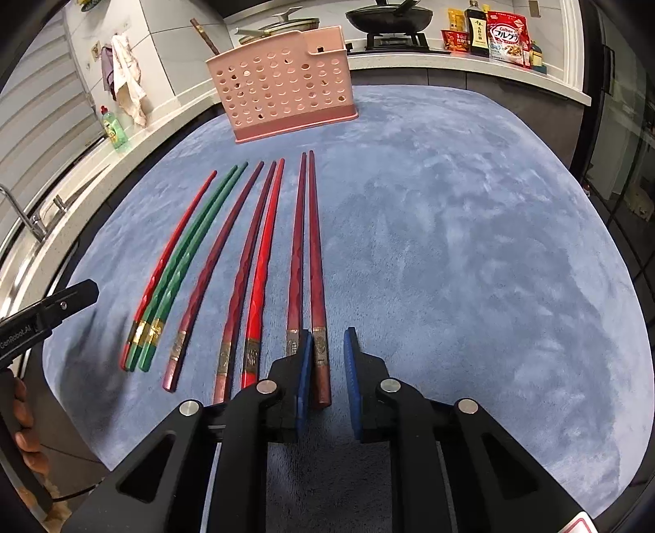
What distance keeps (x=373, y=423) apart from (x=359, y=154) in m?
0.234

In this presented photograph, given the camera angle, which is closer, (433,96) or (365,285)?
(365,285)

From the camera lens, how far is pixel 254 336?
0.131 metres

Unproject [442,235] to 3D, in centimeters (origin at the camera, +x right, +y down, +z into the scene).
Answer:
(7.4, -2.6, 15.3)

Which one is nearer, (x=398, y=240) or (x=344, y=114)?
(x=398, y=240)

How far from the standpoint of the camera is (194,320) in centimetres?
14.8

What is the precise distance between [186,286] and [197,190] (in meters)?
0.145

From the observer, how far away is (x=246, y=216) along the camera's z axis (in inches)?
7.94

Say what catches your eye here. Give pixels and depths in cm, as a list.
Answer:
- outermost maroon chopstick (316,287): 14.6 cm

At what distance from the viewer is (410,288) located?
5.33 inches

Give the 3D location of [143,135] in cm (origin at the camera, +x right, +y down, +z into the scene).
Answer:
(-71.1, -53.8, 66.2)

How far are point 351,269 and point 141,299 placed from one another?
0.568 feet

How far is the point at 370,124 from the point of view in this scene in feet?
0.916

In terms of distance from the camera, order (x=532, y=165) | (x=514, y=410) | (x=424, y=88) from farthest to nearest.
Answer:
1. (x=424, y=88)
2. (x=532, y=165)
3. (x=514, y=410)

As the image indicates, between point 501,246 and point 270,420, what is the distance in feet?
0.533

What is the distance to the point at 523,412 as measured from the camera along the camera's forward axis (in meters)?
0.082

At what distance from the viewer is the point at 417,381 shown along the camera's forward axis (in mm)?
106

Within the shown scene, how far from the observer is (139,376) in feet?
0.422
